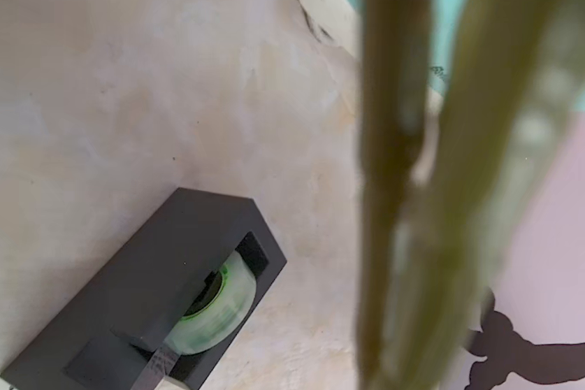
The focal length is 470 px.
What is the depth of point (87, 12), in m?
0.20
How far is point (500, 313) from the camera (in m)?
0.71
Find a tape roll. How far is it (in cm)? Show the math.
Location: (221, 305)
Endpoints: (198, 296), (239, 325)
Size in the image = √((239 − 198)² + (325 − 296)²) = 50 px
True size ≈ 2.2 cm
Distance = focal length × true size ÷ size in the image = 470 × 2.2 ÷ 50 = 20.7 cm
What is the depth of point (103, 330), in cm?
19.4
